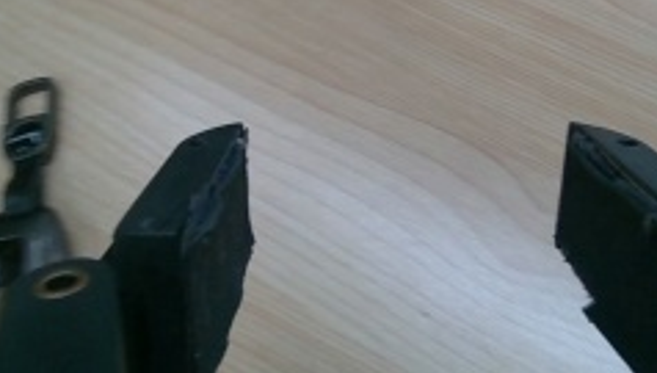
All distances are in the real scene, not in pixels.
How far is it from point (351, 75) over to point (175, 255)?
0.191 m
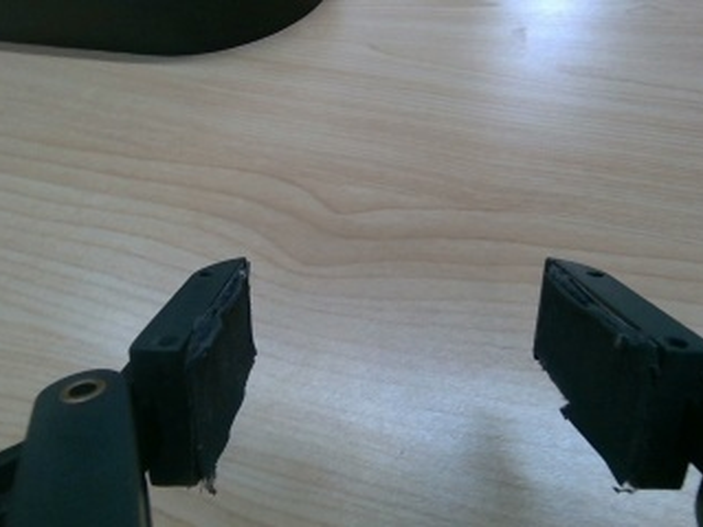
How far is it from point (77, 391) over to point (12, 86)?
0.257 m
